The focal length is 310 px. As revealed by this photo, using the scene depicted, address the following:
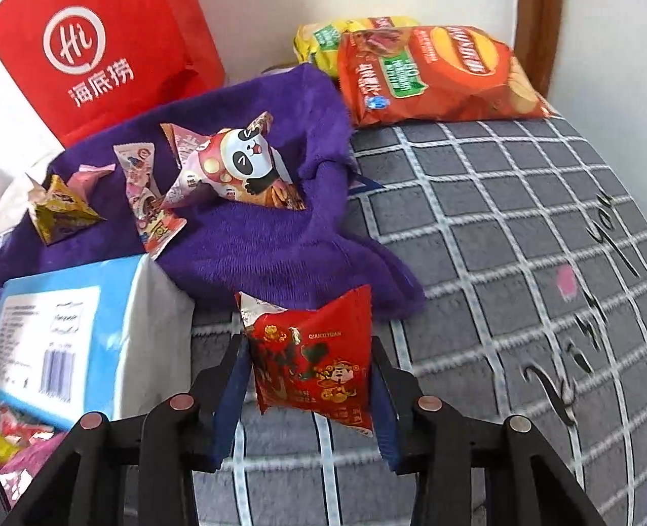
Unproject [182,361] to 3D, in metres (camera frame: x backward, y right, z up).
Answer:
(-0.146, -0.073, -0.052)

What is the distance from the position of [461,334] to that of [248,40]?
0.41m

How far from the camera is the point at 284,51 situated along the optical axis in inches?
13.86

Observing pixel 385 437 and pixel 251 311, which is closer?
pixel 385 437

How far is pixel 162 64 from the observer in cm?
23.9

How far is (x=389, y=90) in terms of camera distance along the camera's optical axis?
214mm

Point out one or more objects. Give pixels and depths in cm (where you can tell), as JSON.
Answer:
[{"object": "red snack packet", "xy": [315, 360], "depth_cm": 9.7}, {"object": "blue box", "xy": [51, 340], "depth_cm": 10.6}, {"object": "yellow packet", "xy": [62, 208], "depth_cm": 19.0}, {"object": "panda packet", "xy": [239, 167], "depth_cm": 17.4}, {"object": "pink strip packet", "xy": [148, 208], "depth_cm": 19.4}, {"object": "purple cloth", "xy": [259, 249]}]

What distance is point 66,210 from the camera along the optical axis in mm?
193

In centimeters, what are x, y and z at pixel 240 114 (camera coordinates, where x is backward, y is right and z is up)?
(-25.8, -7.5, 13.8)

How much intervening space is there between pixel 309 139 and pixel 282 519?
21.4 cm

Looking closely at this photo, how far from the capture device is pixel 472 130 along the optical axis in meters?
0.23

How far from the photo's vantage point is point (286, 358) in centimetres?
10.0

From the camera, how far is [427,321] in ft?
0.49

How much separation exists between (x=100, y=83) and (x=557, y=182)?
1.470 ft

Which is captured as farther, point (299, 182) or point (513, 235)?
point (299, 182)

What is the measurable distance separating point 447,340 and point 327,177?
10.9 centimetres

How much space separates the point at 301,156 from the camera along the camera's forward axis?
0.722ft

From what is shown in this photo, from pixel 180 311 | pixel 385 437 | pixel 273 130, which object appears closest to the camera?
pixel 385 437
